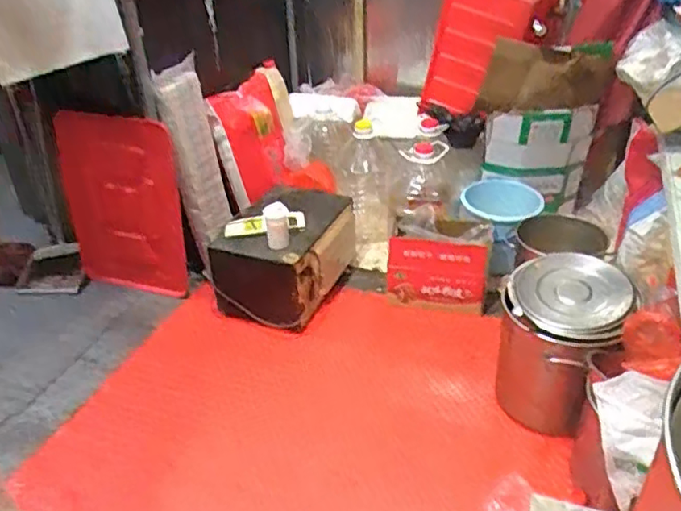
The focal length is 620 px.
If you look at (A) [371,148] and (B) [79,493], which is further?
(A) [371,148]

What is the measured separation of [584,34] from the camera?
6.322 ft

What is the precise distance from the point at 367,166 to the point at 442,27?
0.581m

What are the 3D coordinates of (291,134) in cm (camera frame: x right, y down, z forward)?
(-18.8, -46.8, 240.8)

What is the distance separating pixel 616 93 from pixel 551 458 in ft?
3.932

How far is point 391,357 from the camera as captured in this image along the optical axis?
2.010 meters

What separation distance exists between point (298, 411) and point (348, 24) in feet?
4.562

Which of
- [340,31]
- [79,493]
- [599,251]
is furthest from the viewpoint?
[340,31]

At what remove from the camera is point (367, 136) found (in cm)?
227.6

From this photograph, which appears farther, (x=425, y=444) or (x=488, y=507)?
(x=425, y=444)

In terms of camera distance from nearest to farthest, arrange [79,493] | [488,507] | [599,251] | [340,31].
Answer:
1. [488,507]
2. [79,493]
3. [599,251]
4. [340,31]

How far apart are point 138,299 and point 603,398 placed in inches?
67.53

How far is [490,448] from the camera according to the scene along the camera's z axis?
5.479 ft

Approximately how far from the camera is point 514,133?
6.804 ft

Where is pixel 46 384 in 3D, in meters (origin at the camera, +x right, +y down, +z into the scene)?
(-0.884, 0.387, 1.906)

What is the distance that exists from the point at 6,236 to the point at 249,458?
1246 mm

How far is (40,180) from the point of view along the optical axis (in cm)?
218.2

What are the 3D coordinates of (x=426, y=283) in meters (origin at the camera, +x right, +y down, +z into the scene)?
(0.290, 0.093, 2.081)

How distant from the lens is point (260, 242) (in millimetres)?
2033

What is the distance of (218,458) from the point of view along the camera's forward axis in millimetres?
1792

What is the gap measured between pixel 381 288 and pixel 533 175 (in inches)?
27.60

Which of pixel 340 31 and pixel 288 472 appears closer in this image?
pixel 288 472

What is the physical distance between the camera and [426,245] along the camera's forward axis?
2.042m
